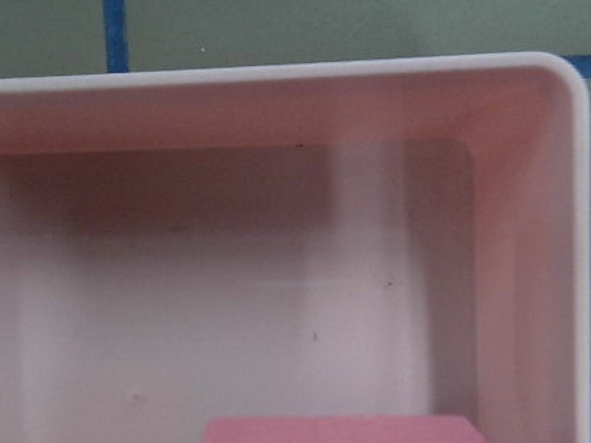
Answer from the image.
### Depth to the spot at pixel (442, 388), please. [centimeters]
28.4 centimeters

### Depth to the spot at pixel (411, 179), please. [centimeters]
28.4 centimeters

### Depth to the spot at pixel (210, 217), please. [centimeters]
29.1 centimeters

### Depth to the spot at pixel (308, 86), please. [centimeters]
19.5 centimeters

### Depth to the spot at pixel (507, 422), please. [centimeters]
24.7 centimeters

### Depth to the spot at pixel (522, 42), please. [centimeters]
28.3 centimeters

